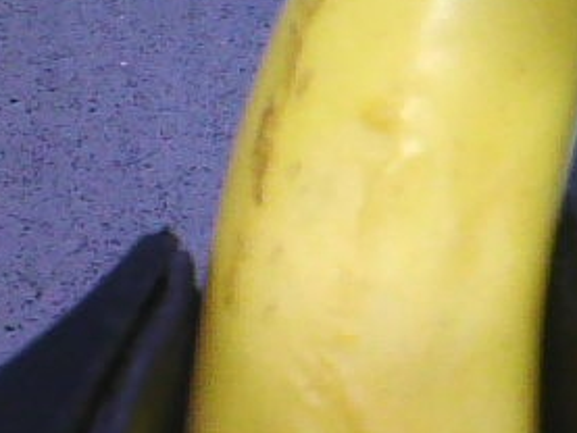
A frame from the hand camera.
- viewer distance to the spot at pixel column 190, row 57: 0.472 m.
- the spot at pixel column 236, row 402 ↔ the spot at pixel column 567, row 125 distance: 0.045 m.
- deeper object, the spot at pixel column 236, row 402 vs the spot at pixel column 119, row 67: The spot at pixel column 119, row 67.
